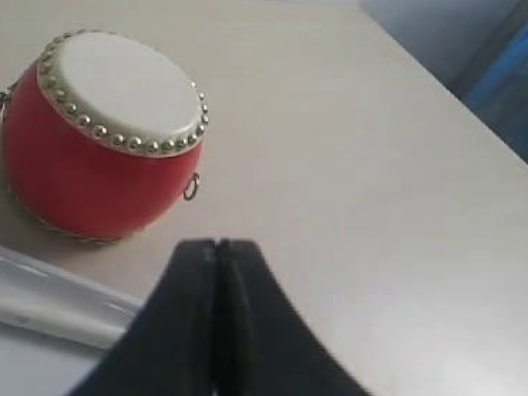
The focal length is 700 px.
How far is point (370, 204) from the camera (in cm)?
69.1
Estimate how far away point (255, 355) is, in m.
0.08
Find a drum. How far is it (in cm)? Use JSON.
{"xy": [103, 128], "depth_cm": 43.1}
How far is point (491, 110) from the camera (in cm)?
203.2
